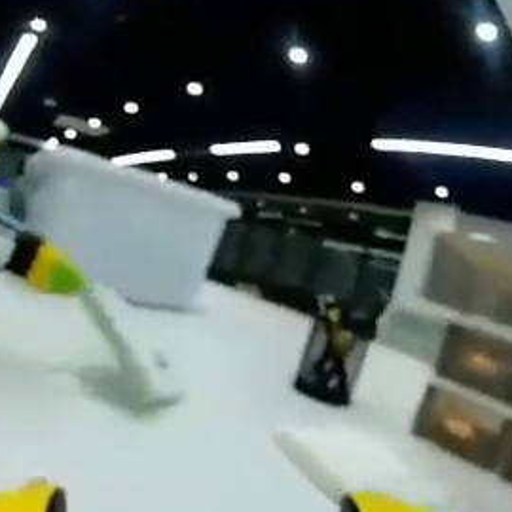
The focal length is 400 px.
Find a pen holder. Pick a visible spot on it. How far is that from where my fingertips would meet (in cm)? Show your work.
Where the fingertips would meet: at (242, 471), depth ≈ 12.8 cm
Pen holder: at (340, 336), depth ≈ 45.2 cm
Forward = object depth - fingertip depth = 45.2 - 12.8 = 32.4 cm
Right of the fingertips ≈ 14.3 cm
Down from the fingertips ≈ -2.1 cm
Straight-line distance = √(forward² + right² + down²) = √(32.4² + 14.3² + (-2.1)²) = 35.5 cm
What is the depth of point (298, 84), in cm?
351.8
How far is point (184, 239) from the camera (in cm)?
77.8
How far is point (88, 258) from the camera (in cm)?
68.3
